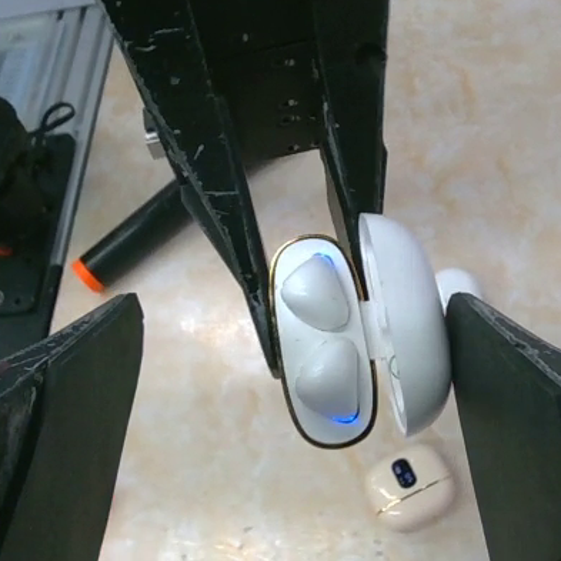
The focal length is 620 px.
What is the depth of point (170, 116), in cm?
15.5
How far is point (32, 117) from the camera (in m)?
0.66
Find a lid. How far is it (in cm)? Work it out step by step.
Position in the image: (406, 320)
Opposite edges: (392, 220), (424, 428)
Span in pixels = sqrt((424 - 392)**2 + (428 - 220)**2) = 210 px
Actual span ~ 4.7 cm
Distance = focal length * actual span / span in pixels = 620 * 4.7 / 210 = 13.9 cm
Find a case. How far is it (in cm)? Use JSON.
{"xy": [317, 357], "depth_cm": 14.3}
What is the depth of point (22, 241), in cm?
55.8
